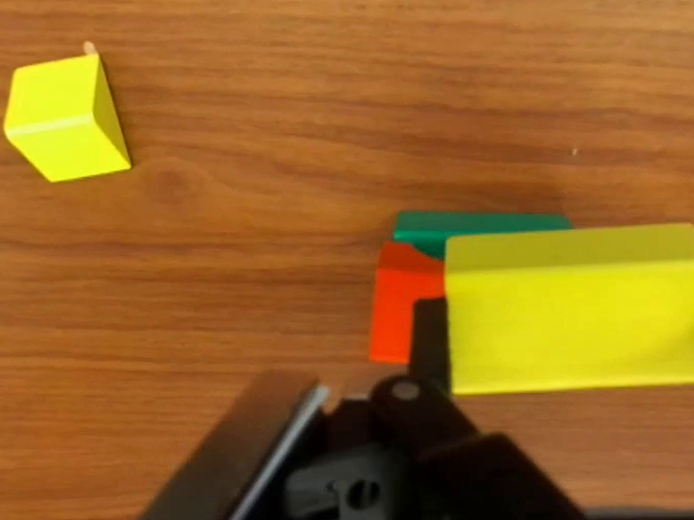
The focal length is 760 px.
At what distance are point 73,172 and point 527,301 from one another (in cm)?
18.2

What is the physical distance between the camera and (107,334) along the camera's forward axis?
302 mm

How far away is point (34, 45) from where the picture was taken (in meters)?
0.276

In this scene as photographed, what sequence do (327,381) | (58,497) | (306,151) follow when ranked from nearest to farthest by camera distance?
(306,151) → (327,381) → (58,497)

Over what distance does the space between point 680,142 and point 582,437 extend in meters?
0.120

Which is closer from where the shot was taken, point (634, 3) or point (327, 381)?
point (634, 3)

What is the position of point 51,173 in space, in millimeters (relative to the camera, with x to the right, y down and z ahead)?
(-99, -30, 279)

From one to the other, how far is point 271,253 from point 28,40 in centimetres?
10.6

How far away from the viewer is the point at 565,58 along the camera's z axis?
0.249 m

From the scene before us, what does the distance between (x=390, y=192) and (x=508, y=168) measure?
0.140 feet

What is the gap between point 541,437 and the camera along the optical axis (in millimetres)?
291

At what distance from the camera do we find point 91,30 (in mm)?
271

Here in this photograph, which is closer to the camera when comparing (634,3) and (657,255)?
(657,255)

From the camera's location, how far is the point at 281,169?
0.275 metres

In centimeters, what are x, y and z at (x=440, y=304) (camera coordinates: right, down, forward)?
(1.9, 0.9, 15.5)

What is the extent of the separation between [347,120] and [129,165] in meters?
0.077

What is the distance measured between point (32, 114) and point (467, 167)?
14.2cm

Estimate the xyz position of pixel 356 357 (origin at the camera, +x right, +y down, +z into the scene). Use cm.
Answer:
(0.4, 3.7, 29.1)

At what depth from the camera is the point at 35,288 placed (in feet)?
0.987

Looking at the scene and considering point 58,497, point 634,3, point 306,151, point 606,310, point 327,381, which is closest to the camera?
point 606,310

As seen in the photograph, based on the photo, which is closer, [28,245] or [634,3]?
[634,3]

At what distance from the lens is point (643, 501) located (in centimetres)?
29.2

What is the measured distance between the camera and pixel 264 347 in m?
0.295
